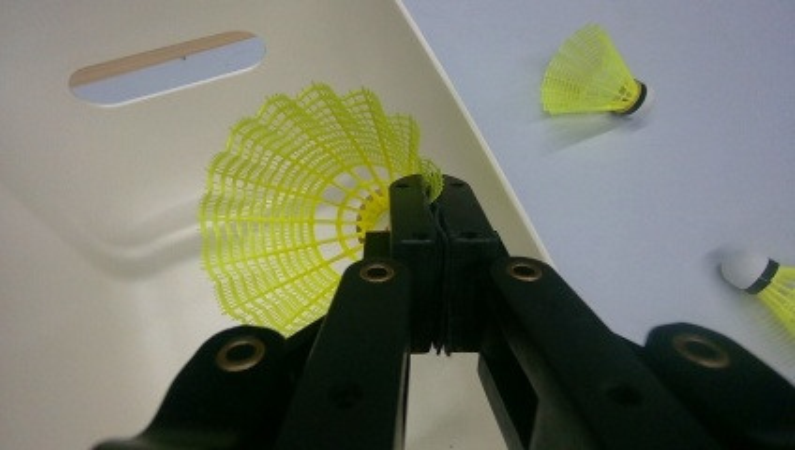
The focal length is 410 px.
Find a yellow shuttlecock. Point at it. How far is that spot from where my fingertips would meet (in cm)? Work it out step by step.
Where the fingertips would meet: at (415, 207), depth ≈ 10.8 cm
Yellow shuttlecock: at (589, 85), depth ≈ 29.2 cm
Ahead = object depth − fingertip depth = 29.2 − 10.8 = 18.4 cm
Right of the fingertips ≈ 13.4 cm
Down from the fingertips ≈ -9.6 cm
Straight-line distance = √(ahead² + right² + down²) = √(18.4² + 13.4² + (-9.6)²) = 24.7 cm
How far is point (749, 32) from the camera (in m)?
0.370
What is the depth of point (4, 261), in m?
0.189
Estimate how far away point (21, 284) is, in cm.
20.8
